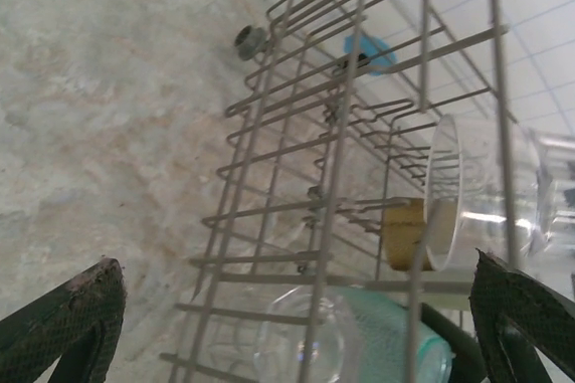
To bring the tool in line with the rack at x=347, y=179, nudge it right.
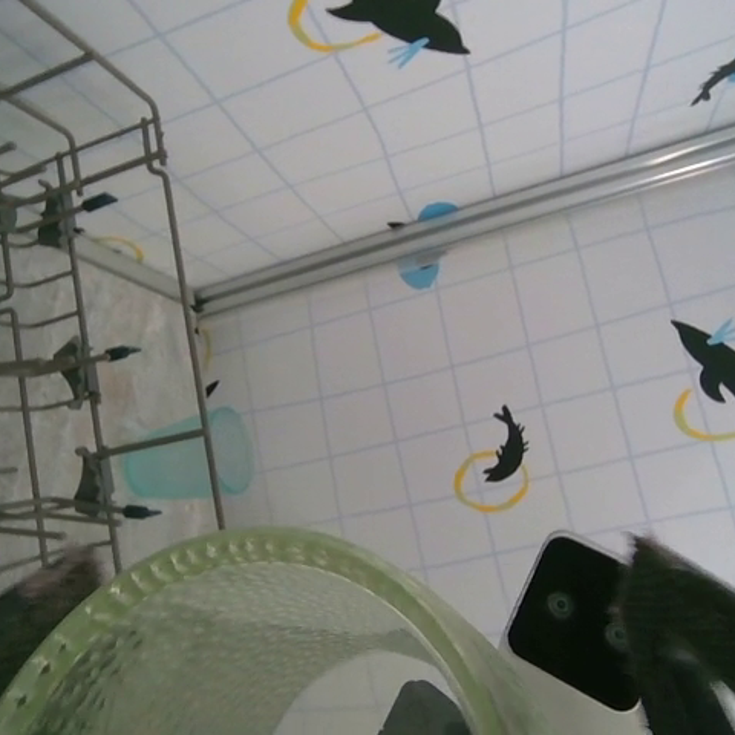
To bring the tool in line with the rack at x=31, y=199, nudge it left.
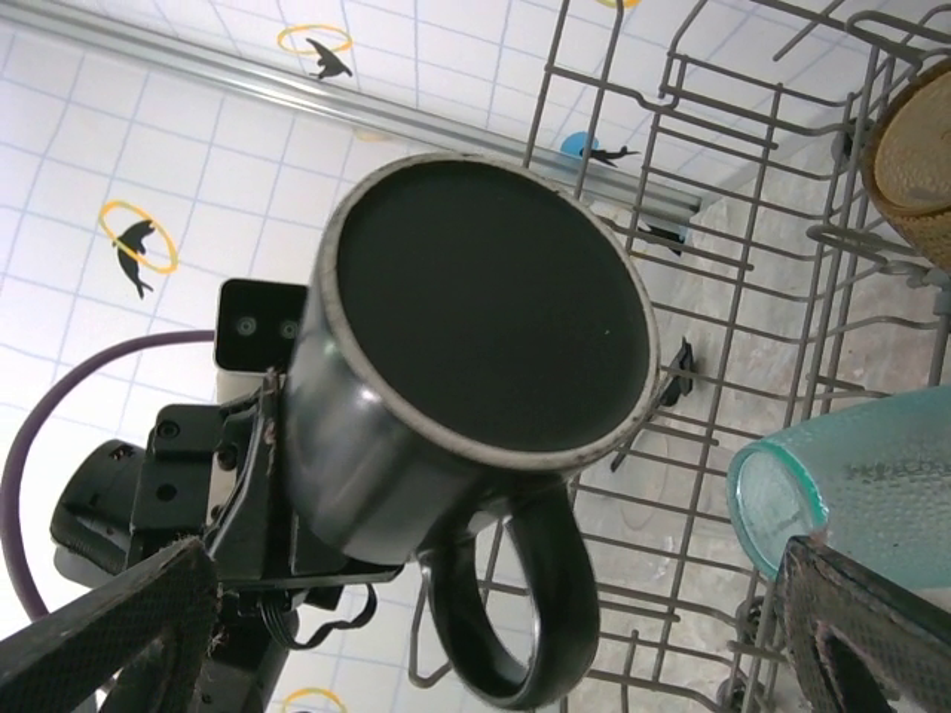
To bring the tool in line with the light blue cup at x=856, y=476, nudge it right.
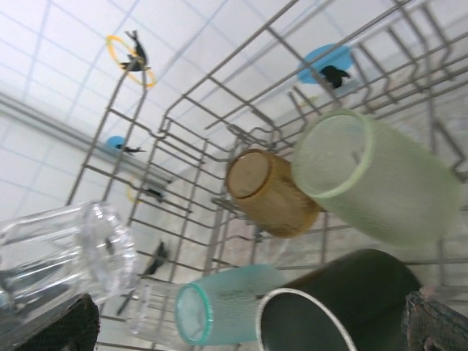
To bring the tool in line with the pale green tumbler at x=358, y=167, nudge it right.
